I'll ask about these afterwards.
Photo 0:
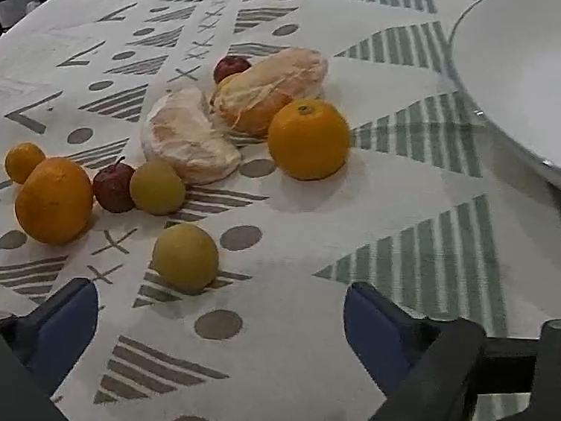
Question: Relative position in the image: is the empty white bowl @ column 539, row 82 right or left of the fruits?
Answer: Right.

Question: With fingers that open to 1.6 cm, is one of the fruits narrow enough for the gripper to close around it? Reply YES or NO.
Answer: NO.

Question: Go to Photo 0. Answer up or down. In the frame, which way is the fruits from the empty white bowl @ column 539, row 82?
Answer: Down.

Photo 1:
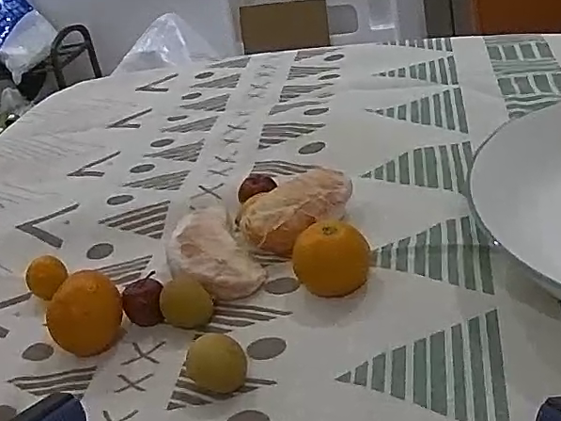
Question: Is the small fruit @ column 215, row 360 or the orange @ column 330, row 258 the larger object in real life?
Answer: The orange.

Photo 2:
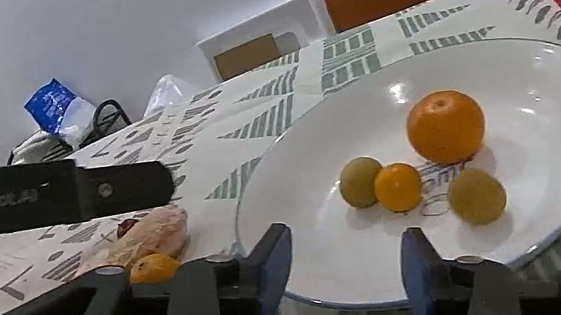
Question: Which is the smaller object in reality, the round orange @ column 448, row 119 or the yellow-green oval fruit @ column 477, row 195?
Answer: The yellow-green oval fruit.

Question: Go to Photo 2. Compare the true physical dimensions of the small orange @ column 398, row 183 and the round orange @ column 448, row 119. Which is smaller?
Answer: The small orange.

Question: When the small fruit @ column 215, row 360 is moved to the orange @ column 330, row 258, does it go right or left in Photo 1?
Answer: Right.

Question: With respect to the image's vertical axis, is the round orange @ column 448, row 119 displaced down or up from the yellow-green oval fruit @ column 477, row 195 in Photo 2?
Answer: Up.

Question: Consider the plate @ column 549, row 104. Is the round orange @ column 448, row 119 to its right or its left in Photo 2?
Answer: Left.

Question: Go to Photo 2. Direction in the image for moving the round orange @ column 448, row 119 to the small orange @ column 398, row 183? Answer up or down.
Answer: Down.

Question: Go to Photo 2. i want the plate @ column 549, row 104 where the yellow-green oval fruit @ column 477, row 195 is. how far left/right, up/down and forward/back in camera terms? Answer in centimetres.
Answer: 5 cm left, 4 cm down, 4 cm back.

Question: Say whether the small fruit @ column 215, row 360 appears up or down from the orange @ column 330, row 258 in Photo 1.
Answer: Down.

